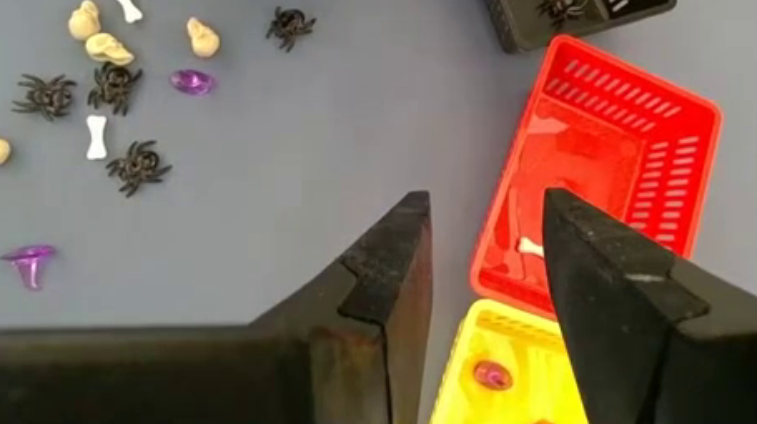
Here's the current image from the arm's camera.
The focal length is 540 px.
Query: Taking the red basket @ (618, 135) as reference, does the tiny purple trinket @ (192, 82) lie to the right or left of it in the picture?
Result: Left
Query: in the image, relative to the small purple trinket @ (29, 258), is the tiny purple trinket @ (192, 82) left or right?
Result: Right
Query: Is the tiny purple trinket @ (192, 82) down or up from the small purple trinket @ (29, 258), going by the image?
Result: Up
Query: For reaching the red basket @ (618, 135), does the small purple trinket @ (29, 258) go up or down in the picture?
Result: Up
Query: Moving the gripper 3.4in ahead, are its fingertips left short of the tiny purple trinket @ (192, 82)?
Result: Yes
